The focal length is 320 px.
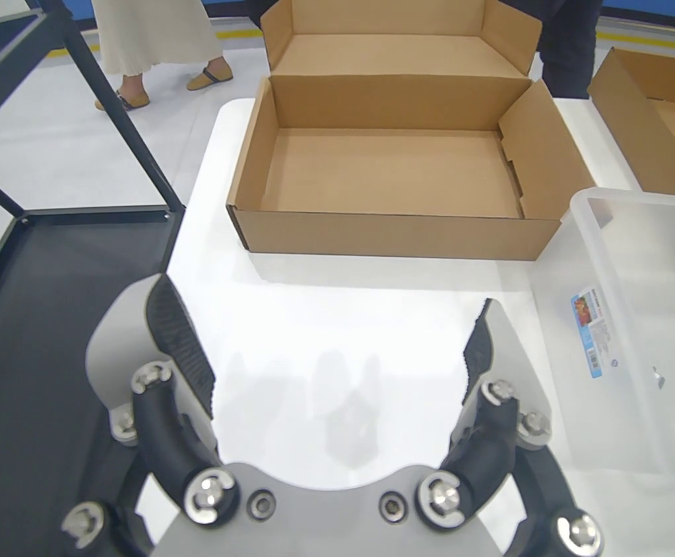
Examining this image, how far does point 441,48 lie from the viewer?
1.519ft

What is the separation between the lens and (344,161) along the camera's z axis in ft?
1.267

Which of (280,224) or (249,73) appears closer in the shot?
(280,224)

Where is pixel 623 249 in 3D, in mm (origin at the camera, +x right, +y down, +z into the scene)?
(260, -26, 291)

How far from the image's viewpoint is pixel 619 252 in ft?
0.965

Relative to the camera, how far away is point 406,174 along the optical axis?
0.380 meters

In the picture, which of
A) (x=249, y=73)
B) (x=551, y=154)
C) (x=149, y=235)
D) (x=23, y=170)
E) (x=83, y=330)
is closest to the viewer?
(x=551, y=154)

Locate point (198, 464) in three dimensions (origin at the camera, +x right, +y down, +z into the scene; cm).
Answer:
(-3.1, 4.1, 6.5)

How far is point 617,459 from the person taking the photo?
0.630 ft

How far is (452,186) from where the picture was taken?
37.2 cm

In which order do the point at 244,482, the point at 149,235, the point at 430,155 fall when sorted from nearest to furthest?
the point at 244,482 → the point at 430,155 → the point at 149,235

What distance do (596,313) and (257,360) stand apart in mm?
252

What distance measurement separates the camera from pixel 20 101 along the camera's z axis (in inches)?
59.45

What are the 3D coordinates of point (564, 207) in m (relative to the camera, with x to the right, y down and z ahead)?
(0.211, -0.066, 0.302)

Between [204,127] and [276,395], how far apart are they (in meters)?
1.435

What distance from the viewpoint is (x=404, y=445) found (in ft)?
0.777

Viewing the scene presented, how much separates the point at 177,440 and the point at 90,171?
1.586m

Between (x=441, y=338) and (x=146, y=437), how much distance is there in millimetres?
250

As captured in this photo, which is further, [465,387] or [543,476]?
[465,387]

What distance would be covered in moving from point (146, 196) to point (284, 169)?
103.4cm

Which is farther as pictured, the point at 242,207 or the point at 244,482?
the point at 242,207

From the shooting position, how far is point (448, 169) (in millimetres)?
386

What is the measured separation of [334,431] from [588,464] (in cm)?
18.3
